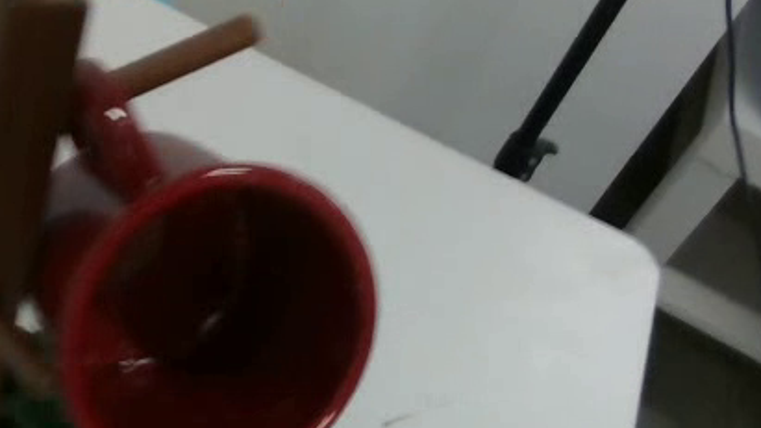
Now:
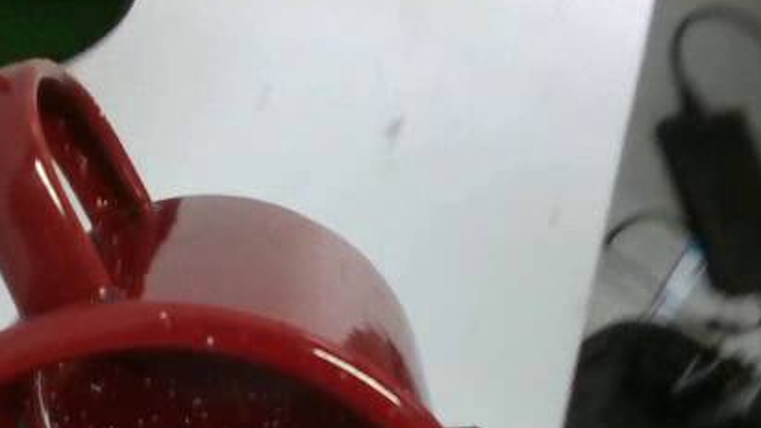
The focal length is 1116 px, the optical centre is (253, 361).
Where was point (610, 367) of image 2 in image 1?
out of view
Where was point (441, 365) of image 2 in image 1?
out of view
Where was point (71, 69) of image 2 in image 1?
out of view
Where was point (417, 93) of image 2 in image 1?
out of view
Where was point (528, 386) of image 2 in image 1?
out of view
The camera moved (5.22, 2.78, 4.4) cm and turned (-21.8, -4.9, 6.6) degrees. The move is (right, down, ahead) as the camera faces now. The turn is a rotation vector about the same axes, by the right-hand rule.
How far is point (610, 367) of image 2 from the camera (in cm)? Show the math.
Same point in image 1: out of view, so can't triangulate
Estimated depth: about 101.7 cm
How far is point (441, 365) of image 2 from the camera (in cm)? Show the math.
Same point in image 1: out of view, so can't triangulate
Estimated depth: about 44.2 cm
